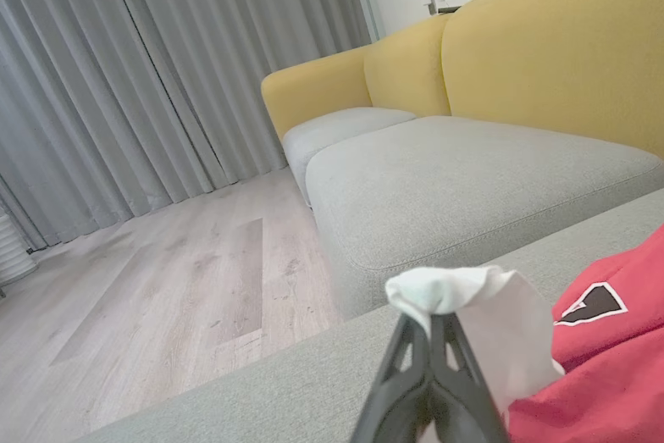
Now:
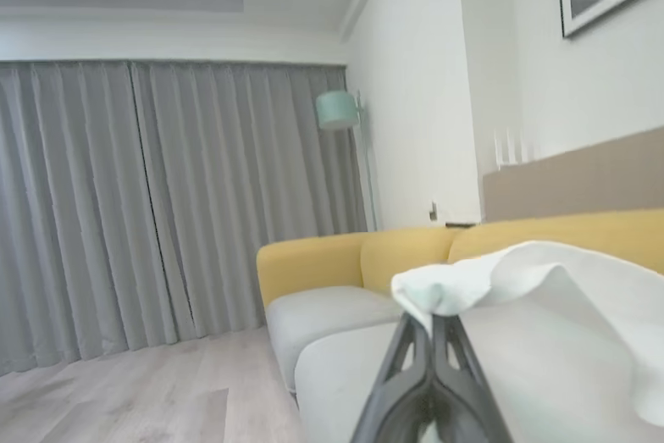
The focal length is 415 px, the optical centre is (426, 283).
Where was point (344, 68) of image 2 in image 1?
out of view
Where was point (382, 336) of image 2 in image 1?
[377, 134]
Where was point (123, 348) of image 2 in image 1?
[167, 202]
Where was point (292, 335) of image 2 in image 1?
[301, 154]
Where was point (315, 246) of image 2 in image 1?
[318, 69]
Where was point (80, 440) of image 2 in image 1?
[147, 270]
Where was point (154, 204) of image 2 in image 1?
[150, 51]
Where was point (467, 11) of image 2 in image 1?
out of view
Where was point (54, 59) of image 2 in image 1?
out of view
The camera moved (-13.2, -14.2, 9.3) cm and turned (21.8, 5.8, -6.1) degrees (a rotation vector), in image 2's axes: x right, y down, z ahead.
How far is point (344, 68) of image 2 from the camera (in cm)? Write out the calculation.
Same point in image 1: out of view, so can't triangulate
Estimated depth ~ 336.6 cm
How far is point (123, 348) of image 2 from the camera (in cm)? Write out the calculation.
Same point in image 1: (167, 202)
Lens distortion: too large to triangulate
Estimated depth ~ 291.1 cm
